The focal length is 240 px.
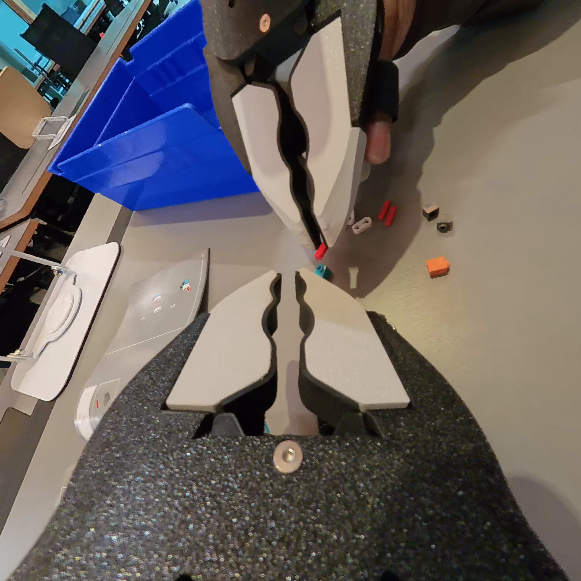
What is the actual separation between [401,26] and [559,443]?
0.218 meters

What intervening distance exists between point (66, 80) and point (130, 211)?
5457 millimetres

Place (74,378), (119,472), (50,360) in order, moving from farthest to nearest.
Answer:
(50,360) → (74,378) → (119,472)

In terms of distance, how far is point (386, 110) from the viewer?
0.402ft

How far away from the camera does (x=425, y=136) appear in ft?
0.638

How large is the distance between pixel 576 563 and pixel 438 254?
144mm

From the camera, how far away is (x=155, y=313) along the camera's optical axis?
0.845 feet

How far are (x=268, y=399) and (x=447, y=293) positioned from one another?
0.423ft

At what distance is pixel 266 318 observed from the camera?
9.4cm

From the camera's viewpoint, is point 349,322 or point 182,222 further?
point 182,222

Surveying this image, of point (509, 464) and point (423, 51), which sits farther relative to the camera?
point (423, 51)

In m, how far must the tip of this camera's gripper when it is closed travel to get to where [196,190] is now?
0.211

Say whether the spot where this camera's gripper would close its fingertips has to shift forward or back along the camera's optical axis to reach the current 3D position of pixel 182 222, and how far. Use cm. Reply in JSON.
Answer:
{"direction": "forward", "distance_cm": 17.2}

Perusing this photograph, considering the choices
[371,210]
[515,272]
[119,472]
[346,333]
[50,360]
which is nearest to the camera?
[119,472]

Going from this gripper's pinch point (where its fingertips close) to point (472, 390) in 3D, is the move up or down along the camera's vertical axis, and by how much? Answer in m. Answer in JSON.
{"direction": "down", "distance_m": 0.061}

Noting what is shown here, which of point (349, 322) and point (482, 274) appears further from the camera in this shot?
point (482, 274)

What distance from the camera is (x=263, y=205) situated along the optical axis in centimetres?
25.5

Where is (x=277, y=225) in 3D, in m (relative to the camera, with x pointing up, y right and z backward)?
(0.062, -0.013, -0.235)

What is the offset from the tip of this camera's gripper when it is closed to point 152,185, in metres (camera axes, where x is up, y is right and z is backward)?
(0.118, -0.166, -0.151)

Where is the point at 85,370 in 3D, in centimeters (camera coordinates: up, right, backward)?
(-9.7, -24.9, -29.5)

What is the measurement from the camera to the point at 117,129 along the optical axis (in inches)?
14.36

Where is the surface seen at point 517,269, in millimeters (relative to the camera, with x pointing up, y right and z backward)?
(12, 126, -136)

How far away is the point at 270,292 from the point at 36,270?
1721 millimetres

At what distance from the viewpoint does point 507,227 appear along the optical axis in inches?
5.72

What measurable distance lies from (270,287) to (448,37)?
0.965ft

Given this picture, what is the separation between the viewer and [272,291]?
0.108 metres

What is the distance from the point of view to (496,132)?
16.9 centimetres
